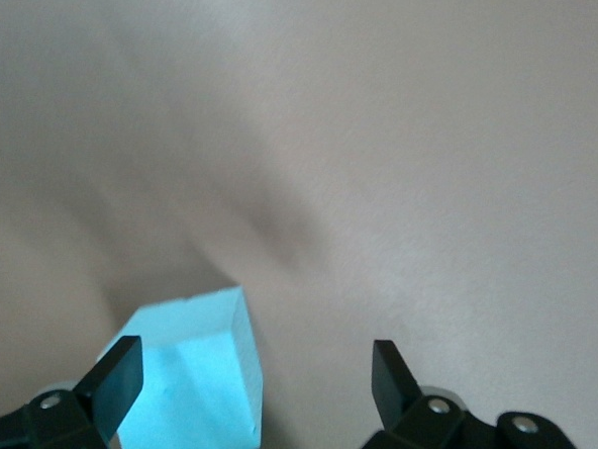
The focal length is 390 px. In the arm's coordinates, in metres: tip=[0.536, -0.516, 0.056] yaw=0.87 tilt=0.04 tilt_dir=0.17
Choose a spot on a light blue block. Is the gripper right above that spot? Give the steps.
Light blue block: at (200, 398)
Spot straight below the gripper: (262, 305)
Gap right in the image ≈ -0.026 m
Gap up in the image ≈ -0.019 m
Image right, in the arm's axes = (cos(yaw), sin(yaw)) = (cos(0.87), sin(0.87)) = (0.645, 0.764)
Image up, in the arm's axes = (-sin(yaw), cos(yaw)) = (-0.764, 0.645)
Move = gap right * image right + gap up * image up = -0.026 * (0.645, 0.764) + (-0.019) * (-0.764, 0.645) = (-0.002, -0.032) m
Target = tip + move = (0.536, -0.516) + (-0.002, -0.032) = (0.534, -0.548) m
Distance to move = sqrt((-0.002)^2 + (-0.032)^2) = 0.032 m
Lined up (within 0.02 m)? 0.032 >= 0.02, so no
